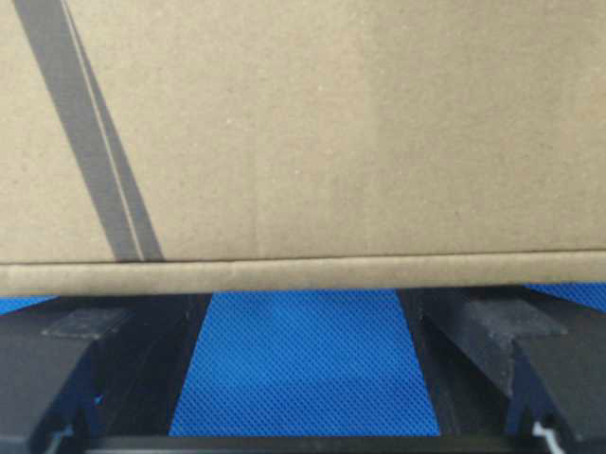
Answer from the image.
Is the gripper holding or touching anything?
The fingers reach up to the edge of the cardboard, but it isn't clear whether they touch it.

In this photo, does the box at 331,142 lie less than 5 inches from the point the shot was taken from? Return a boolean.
True

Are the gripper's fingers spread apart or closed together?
Spread apart

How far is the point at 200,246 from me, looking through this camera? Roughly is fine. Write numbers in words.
Three inches.

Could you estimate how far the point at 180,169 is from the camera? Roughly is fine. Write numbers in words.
Three inches.

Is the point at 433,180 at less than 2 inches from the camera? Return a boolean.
False

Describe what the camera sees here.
A brown cardboard surface with dark grey printed stripes on its left side fills the upper part of the view. Below its edge is a bright blue, finely textured surface. Two dark gripper fingers reach in at the bottom left and bottom right, joined by a dark bar along the bottom edge.

